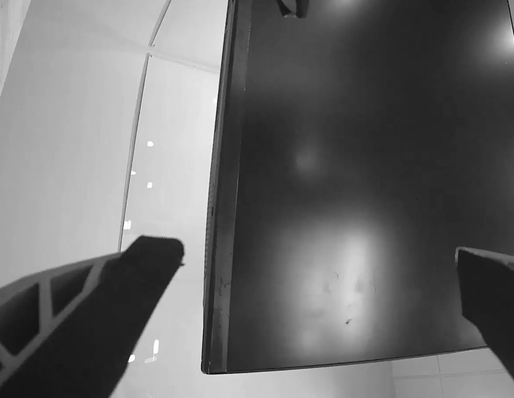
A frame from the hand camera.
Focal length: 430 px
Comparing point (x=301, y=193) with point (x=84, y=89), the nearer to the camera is point (x=301, y=193).
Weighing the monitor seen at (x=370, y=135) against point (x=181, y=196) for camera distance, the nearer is the monitor seen at (x=370, y=135).
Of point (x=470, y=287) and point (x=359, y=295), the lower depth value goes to point (x=470, y=287).
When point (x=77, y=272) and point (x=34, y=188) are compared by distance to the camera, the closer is point (x=77, y=272).
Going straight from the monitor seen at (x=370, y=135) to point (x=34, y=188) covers 94.5 in.
